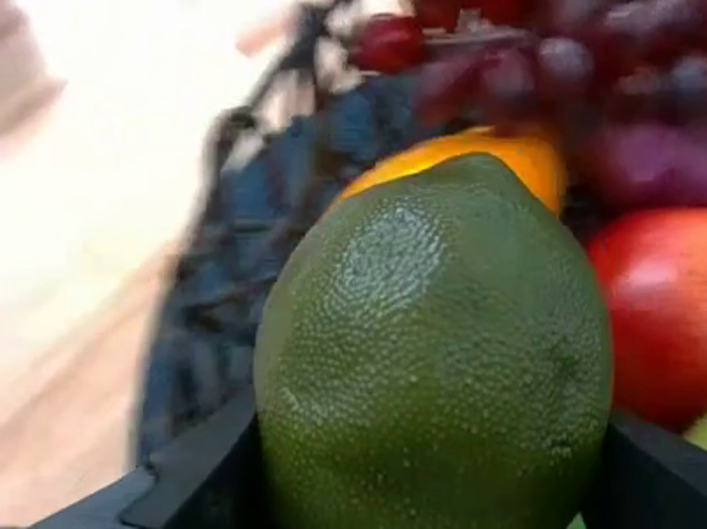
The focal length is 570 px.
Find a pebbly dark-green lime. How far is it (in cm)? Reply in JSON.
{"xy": [432, 395], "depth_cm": 7.8}
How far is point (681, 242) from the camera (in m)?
0.17
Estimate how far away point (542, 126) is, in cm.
18.7
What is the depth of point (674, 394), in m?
0.16
